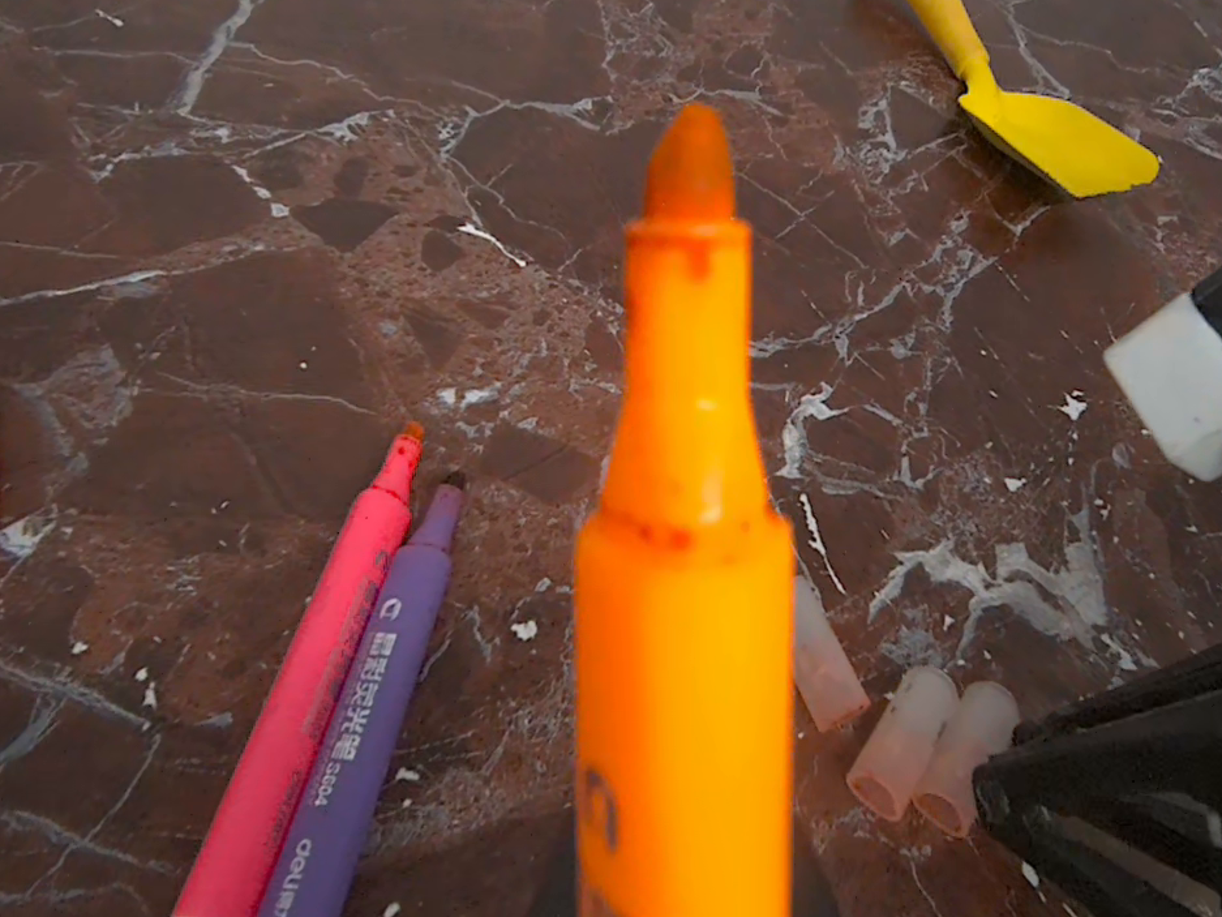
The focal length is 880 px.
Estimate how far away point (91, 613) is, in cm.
20.7
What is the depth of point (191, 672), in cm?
20.5
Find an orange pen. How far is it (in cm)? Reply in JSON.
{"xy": [681, 565], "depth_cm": 5.4}
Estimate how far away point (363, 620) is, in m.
0.211
